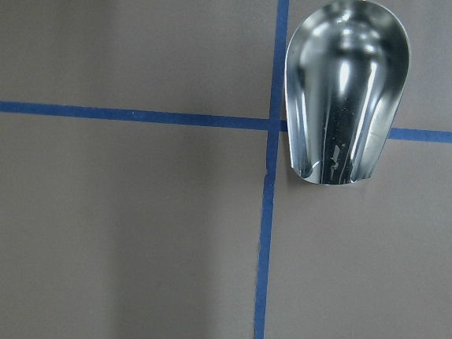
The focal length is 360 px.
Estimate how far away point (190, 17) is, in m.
0.323
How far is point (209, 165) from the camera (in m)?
0.325
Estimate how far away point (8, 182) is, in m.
0.326
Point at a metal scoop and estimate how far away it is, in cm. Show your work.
Position in the image: (346, 93)
Opposite edges: (284, 84), (404, 84)
Span in the image = 404 - 284 = 120 px
True span ≈ 9.4 cm
Distance = focal length · true span / span in the image = 360 · 9.4 / 120 = 28.2 cm
